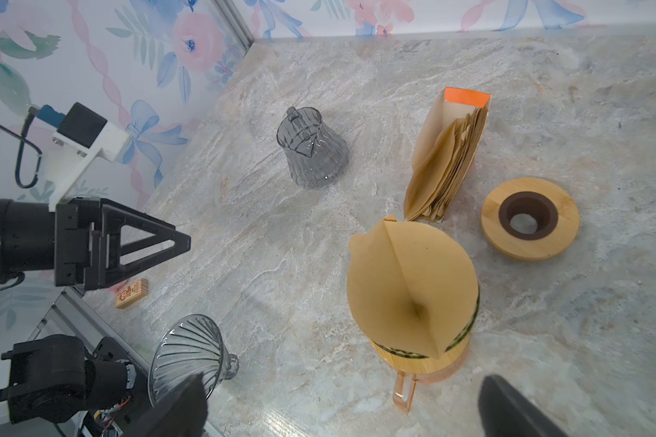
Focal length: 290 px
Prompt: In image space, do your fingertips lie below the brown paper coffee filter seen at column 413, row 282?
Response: yes

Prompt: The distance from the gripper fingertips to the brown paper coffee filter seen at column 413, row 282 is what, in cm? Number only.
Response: 18.2

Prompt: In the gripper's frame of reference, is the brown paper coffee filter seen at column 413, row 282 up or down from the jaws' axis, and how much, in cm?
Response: 7.5 down

